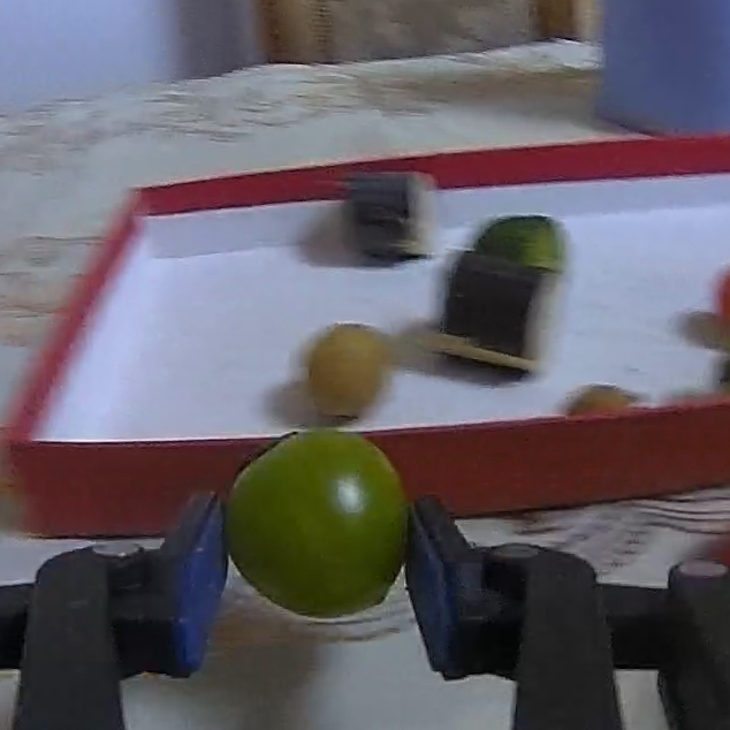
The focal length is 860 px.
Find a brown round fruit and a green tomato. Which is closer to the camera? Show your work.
Brown round fruit: pixel (347, 362), depth ≈ 25.2 cm
Green tomato: pixel (321, 508), depth ≈ 13.6 cm
Compare the depths: 13.6 < 25.2
Closer to the camera: green tomato
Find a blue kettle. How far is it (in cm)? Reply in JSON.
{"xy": [724, 8], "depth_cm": 42.6}
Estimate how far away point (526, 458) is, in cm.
20.8
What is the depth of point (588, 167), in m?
0.369
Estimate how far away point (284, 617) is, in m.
0.199
